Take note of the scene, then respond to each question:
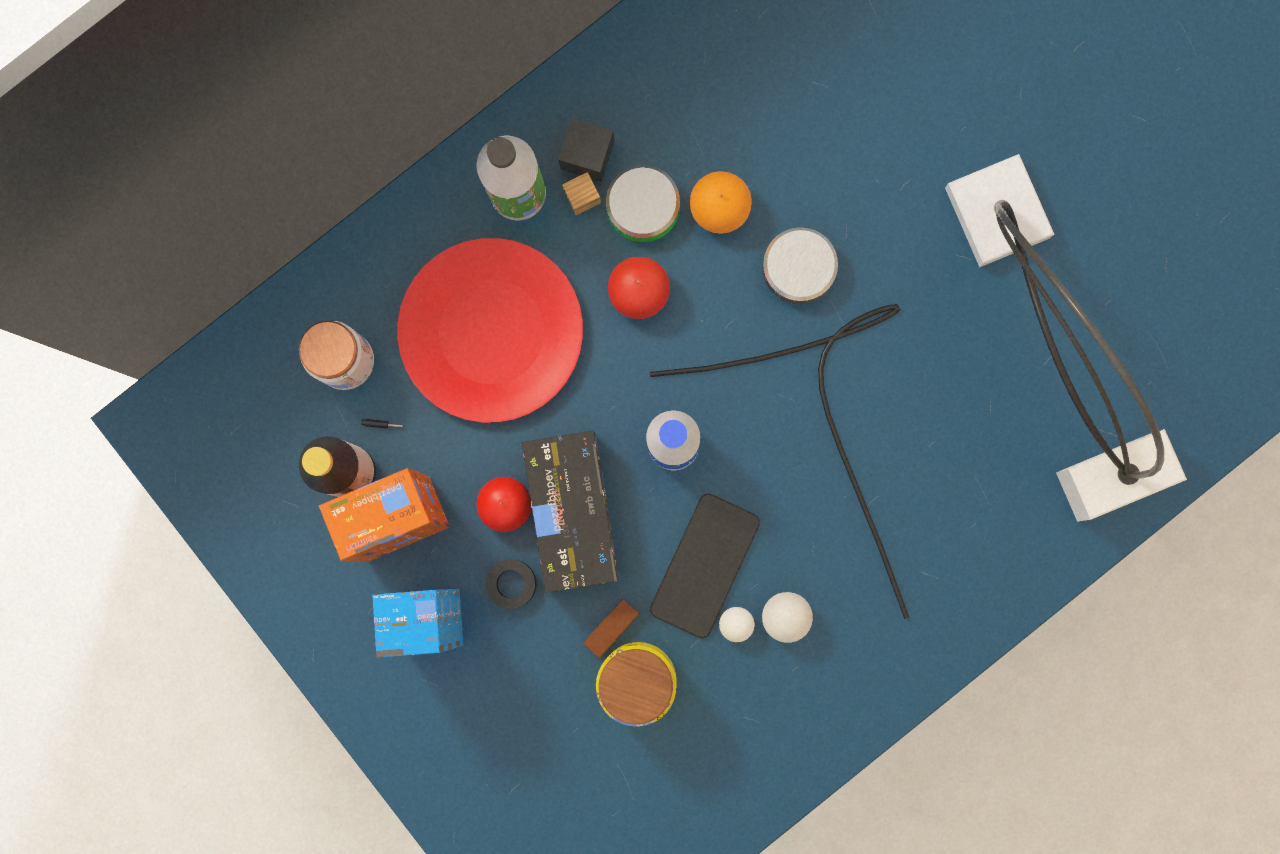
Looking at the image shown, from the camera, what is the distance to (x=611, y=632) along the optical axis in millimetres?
2032

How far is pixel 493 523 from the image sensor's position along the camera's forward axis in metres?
2.016

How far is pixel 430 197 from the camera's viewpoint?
2.097 metres

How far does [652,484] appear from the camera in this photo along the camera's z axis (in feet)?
6.769

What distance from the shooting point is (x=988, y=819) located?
2.715 meters

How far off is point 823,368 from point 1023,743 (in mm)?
934

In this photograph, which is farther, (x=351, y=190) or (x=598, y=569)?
(x=351, y=190)

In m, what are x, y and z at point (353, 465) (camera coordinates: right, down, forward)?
(-0.310, 0.042, 1.936)

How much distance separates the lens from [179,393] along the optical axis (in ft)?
6.837

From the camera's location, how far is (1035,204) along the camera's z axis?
2.051 metres

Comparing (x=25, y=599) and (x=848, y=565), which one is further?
(x=25, y=599)

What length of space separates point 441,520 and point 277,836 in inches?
37.61

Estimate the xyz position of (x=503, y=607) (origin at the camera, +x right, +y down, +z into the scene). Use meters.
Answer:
(-0.155, 0.205, 2.036)

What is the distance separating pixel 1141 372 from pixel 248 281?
123.4 cm

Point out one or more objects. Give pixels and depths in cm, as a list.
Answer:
- can (643,203): 205.5 cm
- bottle (511,177): 192.8 cm

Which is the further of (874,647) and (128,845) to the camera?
(128,845)

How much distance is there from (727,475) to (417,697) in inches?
17.18

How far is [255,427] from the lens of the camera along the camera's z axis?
2.079 metres
